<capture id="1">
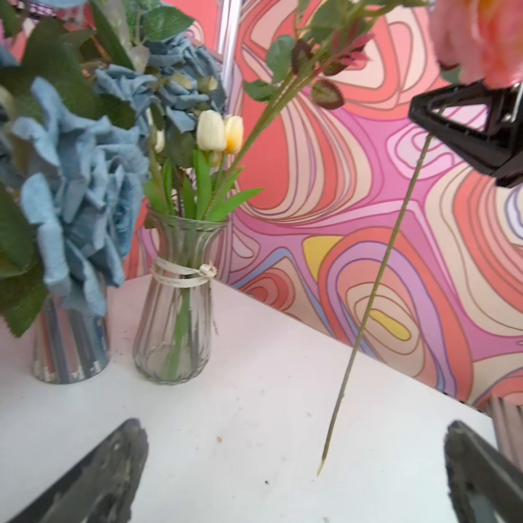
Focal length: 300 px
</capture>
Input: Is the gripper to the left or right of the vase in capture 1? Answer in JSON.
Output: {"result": "right"}
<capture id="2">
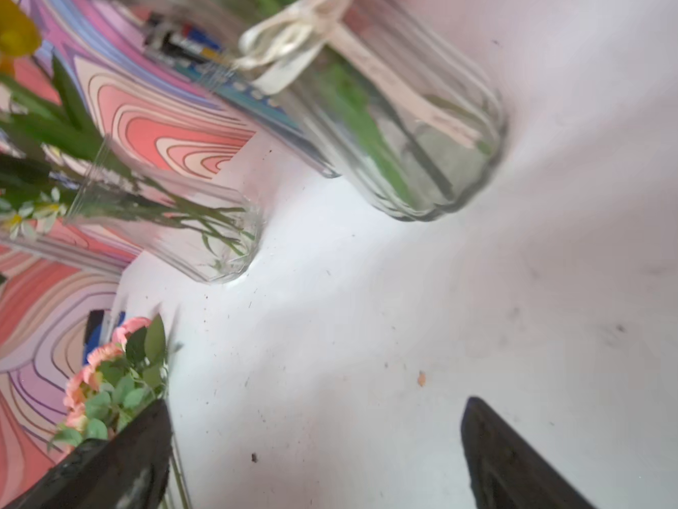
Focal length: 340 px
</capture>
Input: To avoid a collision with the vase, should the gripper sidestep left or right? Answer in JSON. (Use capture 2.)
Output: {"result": "right"}
